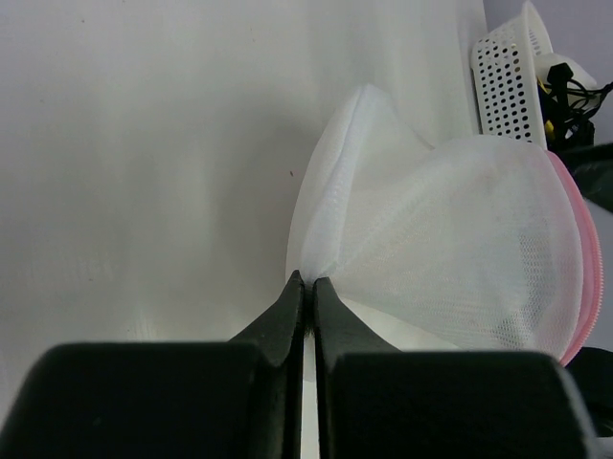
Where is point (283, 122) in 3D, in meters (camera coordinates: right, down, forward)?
(-0.020, -0.075, 0.261)

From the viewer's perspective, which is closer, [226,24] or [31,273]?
[31,273]

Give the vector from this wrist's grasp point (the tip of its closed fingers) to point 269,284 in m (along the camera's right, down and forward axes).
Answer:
(-0.025, 0.015, 0.088)

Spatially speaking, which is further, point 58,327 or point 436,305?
point 436,305

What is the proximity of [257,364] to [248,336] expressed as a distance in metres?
0.046

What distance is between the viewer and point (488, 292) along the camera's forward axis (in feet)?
0.591

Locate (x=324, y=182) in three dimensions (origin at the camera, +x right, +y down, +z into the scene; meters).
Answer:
(0.005, -0.020, 0.157)

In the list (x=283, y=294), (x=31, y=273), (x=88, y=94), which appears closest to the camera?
(x=283, y=294)

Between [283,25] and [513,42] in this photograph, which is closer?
[283,25]

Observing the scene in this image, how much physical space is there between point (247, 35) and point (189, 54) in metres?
0.052

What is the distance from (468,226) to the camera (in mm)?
188

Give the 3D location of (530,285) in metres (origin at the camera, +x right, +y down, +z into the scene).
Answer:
(0.107, 0.027, 0.182)

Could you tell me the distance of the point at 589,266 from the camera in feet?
0.599

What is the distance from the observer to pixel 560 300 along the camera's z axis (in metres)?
0.178

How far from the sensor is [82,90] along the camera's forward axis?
16.8cm

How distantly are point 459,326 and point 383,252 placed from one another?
5.0 cm

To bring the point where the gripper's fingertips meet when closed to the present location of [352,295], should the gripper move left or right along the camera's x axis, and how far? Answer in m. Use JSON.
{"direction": "right", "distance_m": 0.019}

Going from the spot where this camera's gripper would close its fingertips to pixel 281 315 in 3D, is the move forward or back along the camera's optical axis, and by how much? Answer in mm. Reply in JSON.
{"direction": "back", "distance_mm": 50}

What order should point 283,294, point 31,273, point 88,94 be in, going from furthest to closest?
point 88,94, point 31,273, point 283,294

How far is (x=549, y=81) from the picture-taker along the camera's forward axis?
20.61 inches

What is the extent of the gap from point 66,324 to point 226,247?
0.284 ft

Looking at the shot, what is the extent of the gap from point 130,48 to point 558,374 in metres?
0.218

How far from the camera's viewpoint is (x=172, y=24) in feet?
0.675

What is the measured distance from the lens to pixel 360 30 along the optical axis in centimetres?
35.1

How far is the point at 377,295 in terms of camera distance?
0.554 ft

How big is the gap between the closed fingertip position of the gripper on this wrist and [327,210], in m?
0.028
